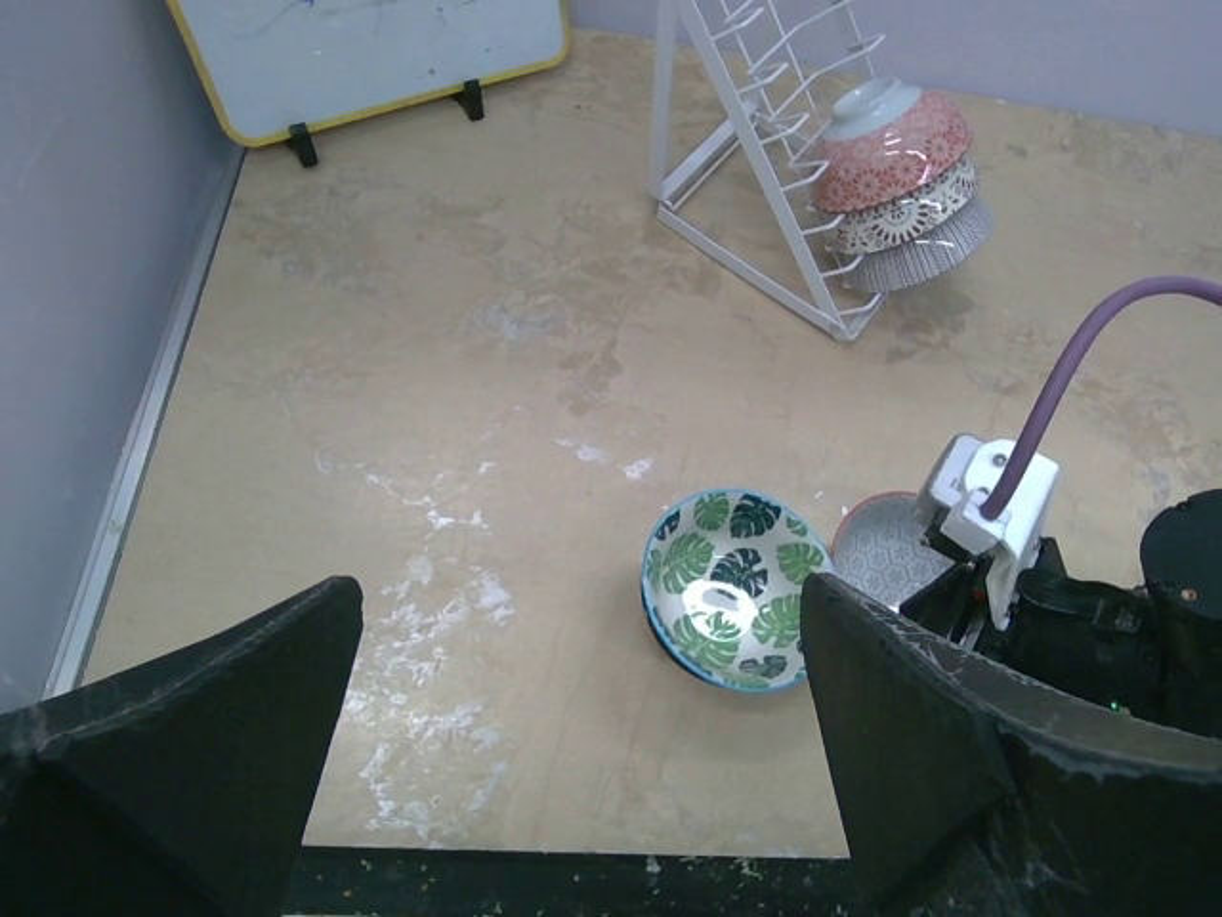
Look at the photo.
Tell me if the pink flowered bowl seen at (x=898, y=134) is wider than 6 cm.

Yes

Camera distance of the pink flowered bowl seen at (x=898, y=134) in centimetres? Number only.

49.5

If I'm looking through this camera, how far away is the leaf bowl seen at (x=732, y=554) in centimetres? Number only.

48.9

